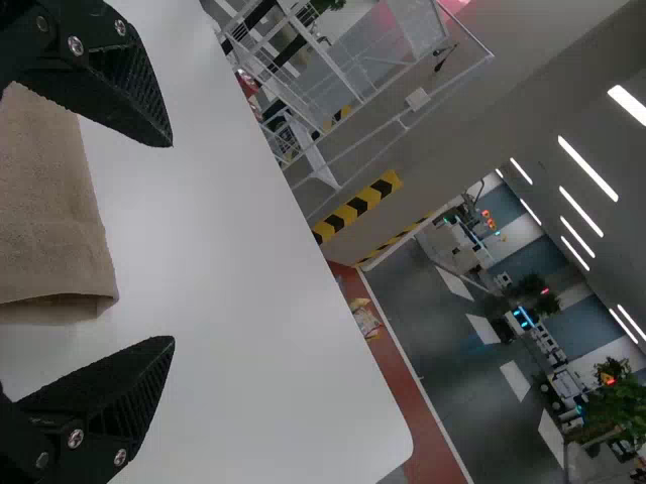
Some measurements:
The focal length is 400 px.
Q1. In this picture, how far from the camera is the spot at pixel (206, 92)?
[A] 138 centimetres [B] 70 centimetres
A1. B

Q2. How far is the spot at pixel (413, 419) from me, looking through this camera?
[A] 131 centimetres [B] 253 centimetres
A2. B

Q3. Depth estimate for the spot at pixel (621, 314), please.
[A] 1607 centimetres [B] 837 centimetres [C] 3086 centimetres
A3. B

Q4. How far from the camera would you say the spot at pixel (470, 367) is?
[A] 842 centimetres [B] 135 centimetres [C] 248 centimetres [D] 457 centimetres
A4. D

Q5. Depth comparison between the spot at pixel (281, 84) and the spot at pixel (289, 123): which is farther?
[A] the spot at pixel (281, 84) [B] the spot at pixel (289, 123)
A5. B

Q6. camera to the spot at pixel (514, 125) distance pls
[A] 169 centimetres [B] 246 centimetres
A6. B

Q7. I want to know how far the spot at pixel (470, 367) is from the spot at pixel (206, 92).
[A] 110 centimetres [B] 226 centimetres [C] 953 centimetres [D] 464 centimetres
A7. D

